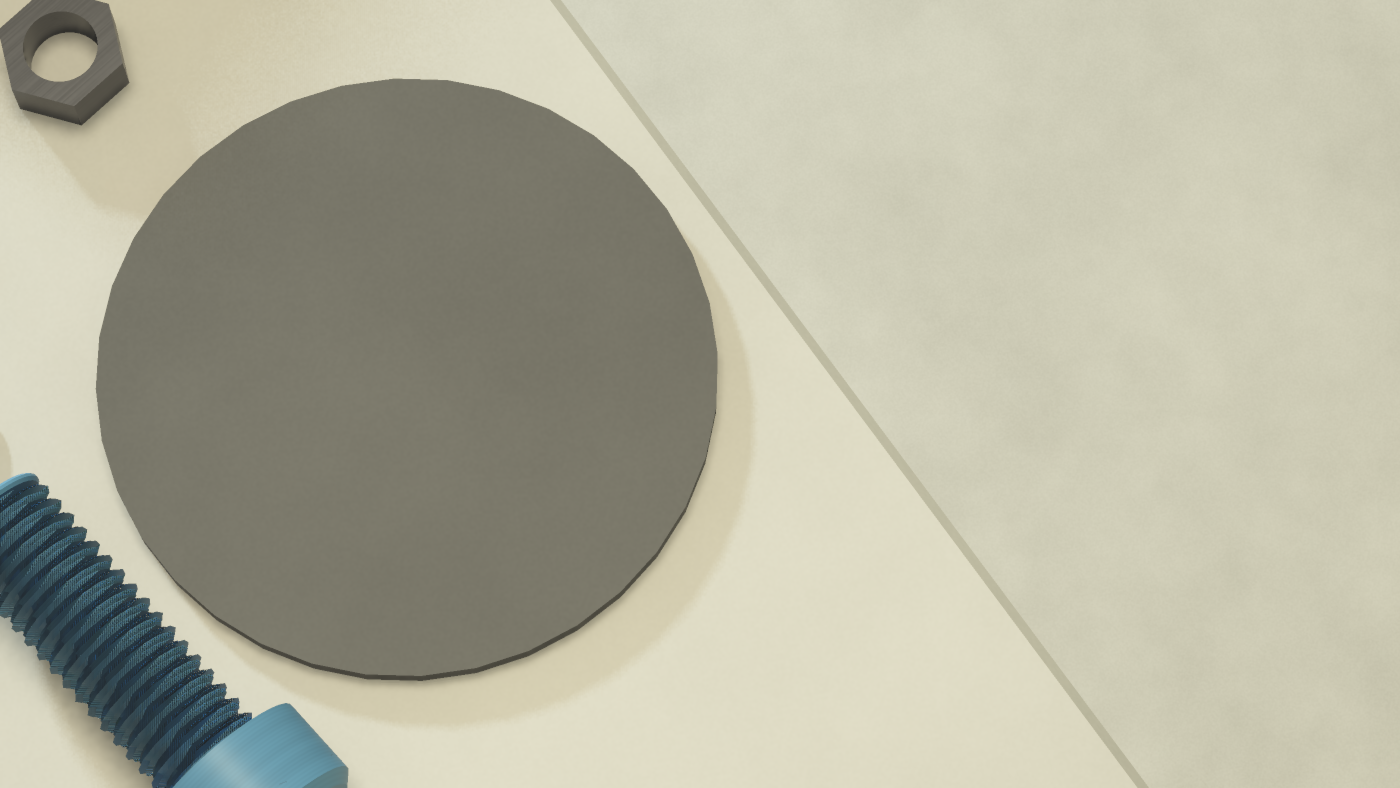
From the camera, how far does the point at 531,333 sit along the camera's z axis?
2.332 ft

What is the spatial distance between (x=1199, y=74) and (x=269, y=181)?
2.347ft

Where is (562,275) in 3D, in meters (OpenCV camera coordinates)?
(-0.023, -0.020, 0.713)

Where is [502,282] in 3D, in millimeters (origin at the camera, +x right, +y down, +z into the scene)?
(-33, -19, 713)

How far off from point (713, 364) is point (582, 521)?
35 millimetres

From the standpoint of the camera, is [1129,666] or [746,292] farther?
[1129,666]

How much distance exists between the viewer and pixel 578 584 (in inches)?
27.52

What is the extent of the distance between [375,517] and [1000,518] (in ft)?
2.174

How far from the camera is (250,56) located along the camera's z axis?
728mm

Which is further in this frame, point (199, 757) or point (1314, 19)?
point (1314, 19)

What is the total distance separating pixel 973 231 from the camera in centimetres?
137.3

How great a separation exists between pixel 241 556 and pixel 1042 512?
0.674 m

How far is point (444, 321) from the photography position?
71.1 centimetres

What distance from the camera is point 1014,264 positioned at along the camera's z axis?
1370mm

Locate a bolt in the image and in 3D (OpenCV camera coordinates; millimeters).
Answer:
[139,662], at (-90, 43, 675)

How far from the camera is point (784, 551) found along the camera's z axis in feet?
2.314

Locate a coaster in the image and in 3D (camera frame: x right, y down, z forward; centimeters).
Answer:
[407,379], at (-4.9, -0.2, 70.8)

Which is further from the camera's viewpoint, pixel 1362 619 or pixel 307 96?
pixel 1362 619

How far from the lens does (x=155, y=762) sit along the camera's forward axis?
0.676 metres
